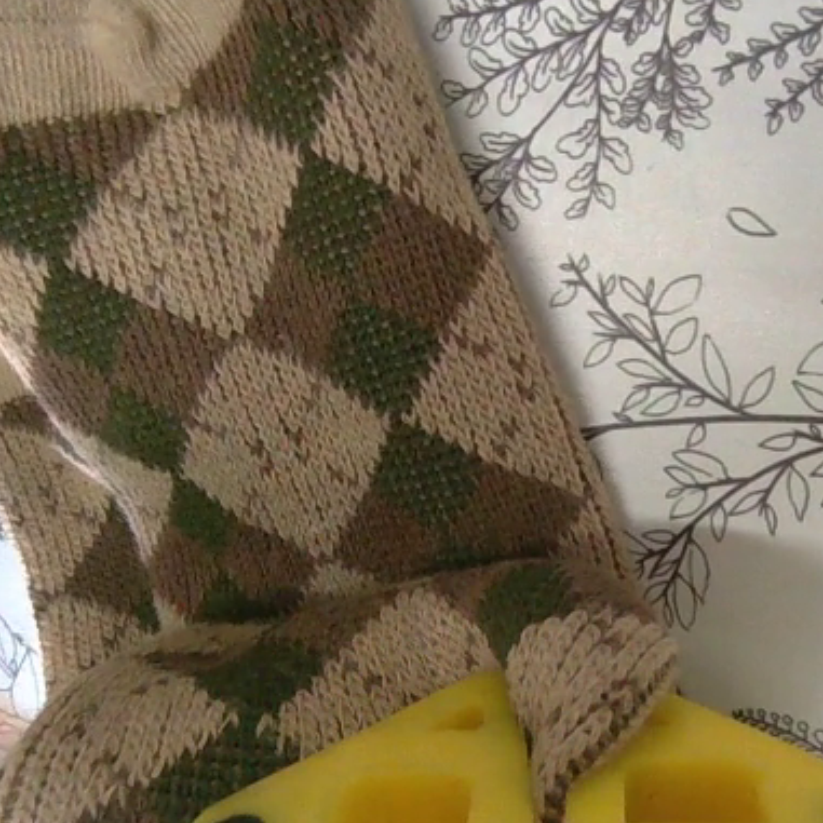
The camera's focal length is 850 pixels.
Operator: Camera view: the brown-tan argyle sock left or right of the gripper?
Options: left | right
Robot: left
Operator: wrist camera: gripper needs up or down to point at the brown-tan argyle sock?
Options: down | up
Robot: up
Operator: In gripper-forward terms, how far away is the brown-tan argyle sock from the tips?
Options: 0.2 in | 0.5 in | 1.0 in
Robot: 1.0 in
